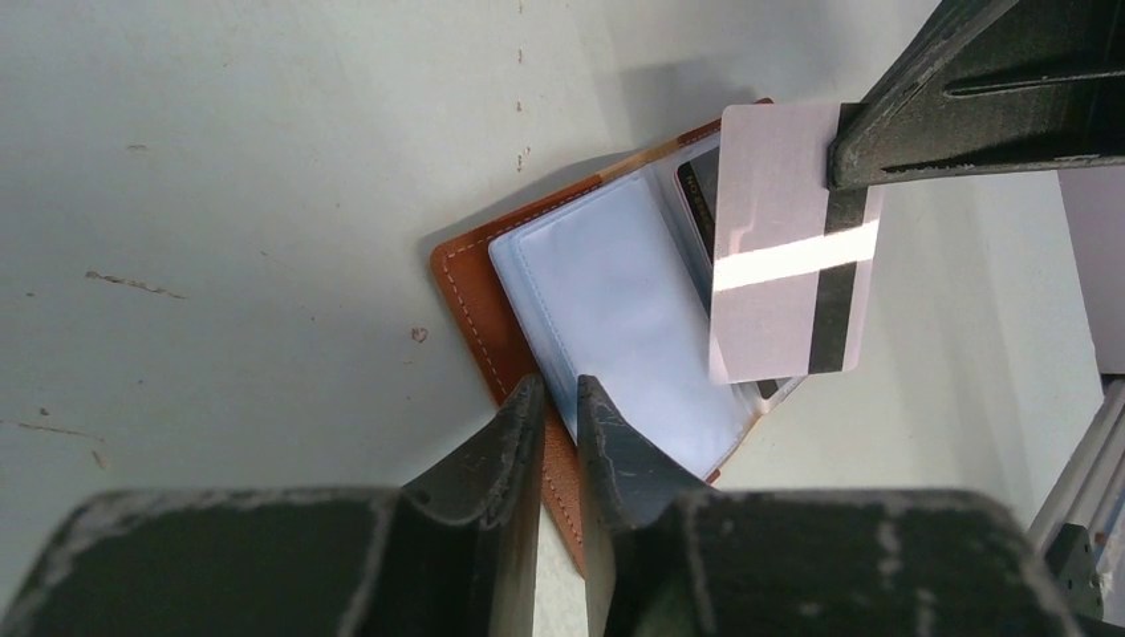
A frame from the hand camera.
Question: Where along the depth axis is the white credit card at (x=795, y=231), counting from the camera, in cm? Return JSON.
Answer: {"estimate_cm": 18}

